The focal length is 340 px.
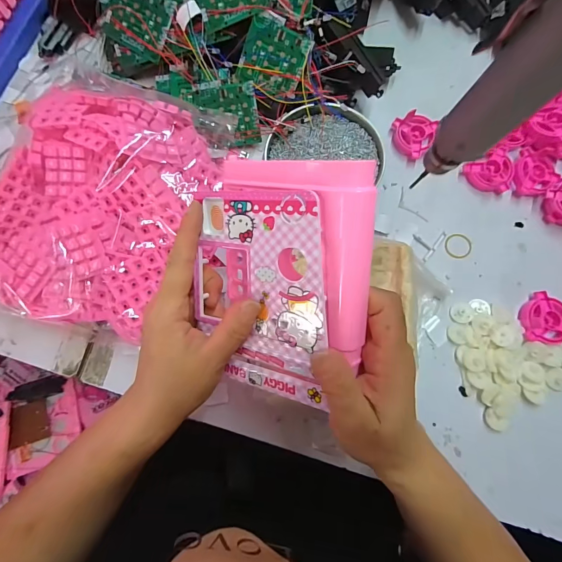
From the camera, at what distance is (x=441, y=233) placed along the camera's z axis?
40.1cm

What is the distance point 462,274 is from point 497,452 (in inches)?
7.33

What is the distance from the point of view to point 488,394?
36.9 centimetres

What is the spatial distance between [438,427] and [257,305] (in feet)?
0.873

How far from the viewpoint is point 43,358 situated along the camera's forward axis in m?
0.370

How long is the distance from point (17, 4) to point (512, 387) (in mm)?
748

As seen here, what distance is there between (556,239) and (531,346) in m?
0.134

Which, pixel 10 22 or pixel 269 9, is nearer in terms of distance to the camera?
pixel 269 9

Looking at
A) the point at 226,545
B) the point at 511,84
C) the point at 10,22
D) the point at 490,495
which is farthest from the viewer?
the point at 10,22

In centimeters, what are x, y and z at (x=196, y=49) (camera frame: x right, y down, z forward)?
(-9.6, -26.3, 36.5)

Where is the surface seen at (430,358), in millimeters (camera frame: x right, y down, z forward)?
(161, 82, 382)

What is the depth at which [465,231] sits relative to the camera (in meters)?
0.401

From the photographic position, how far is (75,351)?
14.57 inches

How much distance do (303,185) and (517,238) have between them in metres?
0.325

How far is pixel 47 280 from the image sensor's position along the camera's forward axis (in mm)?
333

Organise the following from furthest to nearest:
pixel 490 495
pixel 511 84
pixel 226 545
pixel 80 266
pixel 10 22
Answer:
pixel 10 22, pixel 490 495, pixel 80 266, pixel 226 545, pixel 511 84

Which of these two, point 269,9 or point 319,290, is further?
point 269,9

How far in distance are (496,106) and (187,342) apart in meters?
0.234

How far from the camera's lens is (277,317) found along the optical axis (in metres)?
0.228

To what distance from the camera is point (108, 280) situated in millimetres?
336

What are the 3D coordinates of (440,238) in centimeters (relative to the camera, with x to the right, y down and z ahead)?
(18.4, -5.1, 40.0)

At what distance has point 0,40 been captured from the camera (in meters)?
0.402

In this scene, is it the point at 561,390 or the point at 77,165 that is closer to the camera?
the point at 77,165
